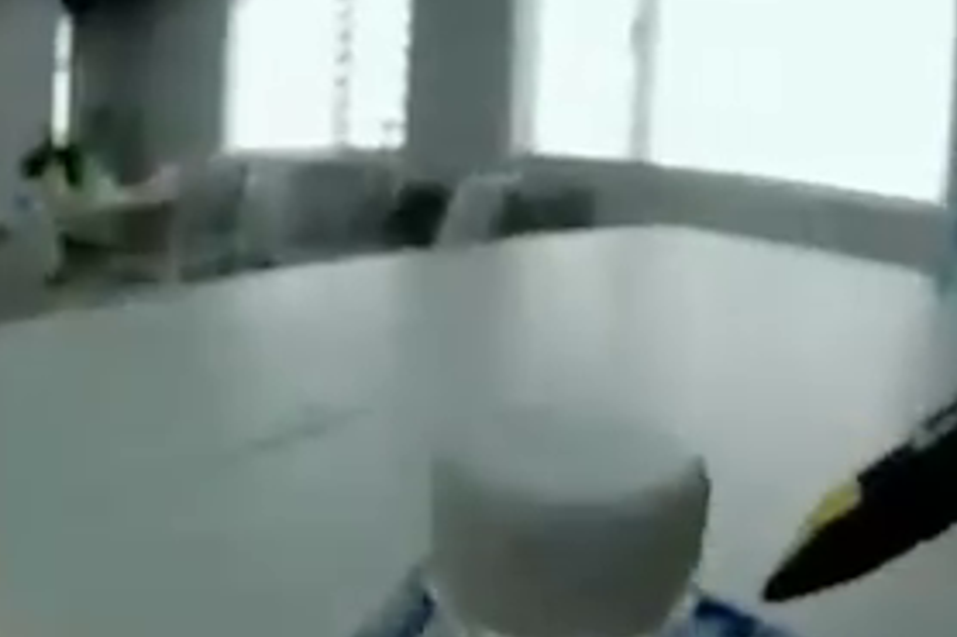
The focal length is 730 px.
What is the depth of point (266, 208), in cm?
246.0
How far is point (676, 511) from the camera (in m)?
0.076
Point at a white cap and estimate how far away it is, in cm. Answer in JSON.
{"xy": [566, 511], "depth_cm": 7.2}
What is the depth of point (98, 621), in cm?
29.1
